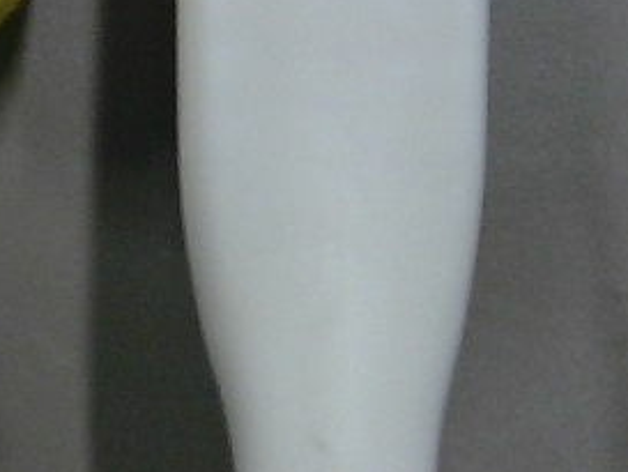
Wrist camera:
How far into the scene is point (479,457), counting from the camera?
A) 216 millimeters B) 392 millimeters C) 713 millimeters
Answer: A
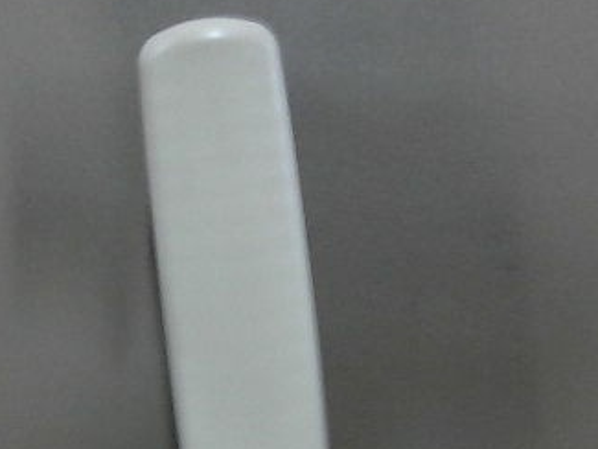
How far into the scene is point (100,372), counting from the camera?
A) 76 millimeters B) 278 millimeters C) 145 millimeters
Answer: B
